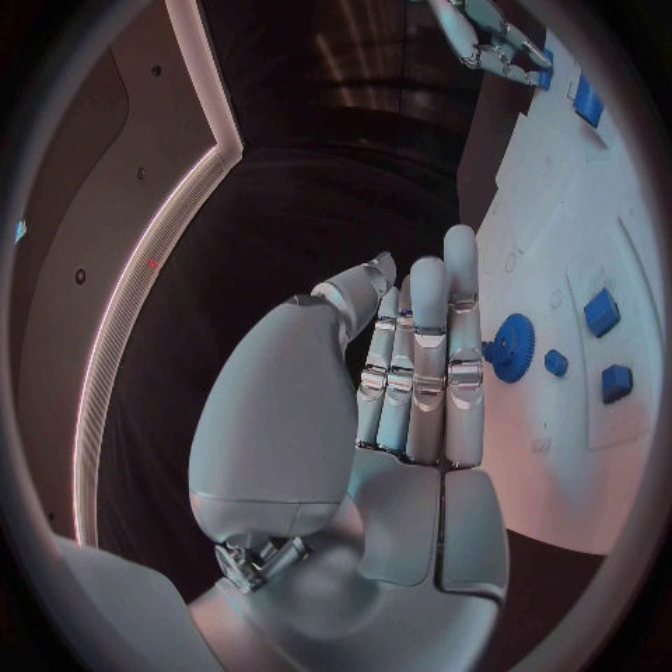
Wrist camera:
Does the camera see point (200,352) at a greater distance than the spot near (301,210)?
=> no
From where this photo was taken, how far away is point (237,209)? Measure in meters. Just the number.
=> 0.859
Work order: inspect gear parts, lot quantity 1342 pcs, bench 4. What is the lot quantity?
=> 1342 pcs
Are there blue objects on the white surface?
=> Yes, several.
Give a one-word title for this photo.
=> Robotics
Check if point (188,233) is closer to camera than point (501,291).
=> no
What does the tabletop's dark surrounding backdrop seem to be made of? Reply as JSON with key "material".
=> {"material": "fabric"}
